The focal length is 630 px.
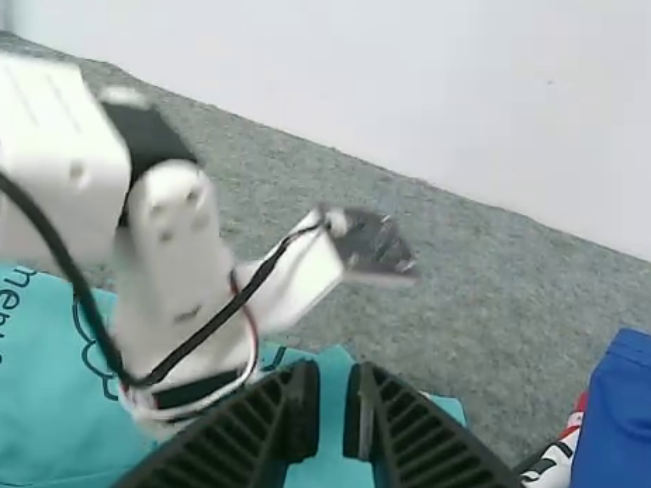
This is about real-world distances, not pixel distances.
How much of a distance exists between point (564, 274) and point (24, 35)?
587mm

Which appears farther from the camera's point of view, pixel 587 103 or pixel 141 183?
pixel 587 103

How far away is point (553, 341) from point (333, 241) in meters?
0.282

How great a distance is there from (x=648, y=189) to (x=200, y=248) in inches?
18.37

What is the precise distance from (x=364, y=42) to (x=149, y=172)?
414 millimetres

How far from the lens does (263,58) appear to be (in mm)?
601

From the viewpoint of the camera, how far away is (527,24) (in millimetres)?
501

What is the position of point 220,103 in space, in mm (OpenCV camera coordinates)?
(-105, -140, 646)

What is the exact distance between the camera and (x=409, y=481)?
9.3 cm

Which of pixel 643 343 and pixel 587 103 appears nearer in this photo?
pixel 643 343

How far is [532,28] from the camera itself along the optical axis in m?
0.502

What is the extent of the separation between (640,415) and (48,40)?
2.111 ft

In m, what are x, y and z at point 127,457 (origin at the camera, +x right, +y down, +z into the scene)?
(-0.100, 0.108, 0.327)

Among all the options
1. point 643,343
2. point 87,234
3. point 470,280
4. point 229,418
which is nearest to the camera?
point 229,418

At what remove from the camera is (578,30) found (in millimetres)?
490

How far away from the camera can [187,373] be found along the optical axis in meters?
0.233

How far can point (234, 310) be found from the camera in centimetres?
23.3

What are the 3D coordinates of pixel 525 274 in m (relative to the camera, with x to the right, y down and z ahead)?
(0.167, 0.026, 0.520)

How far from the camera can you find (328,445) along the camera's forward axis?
34.8cm

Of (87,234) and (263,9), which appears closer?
(87,234)

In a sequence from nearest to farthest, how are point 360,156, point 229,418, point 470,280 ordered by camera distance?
1. point 229,418
2. point 470,280
3. point 360,156

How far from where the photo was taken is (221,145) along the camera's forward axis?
0.595 m

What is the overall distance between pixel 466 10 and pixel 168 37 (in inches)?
11.27
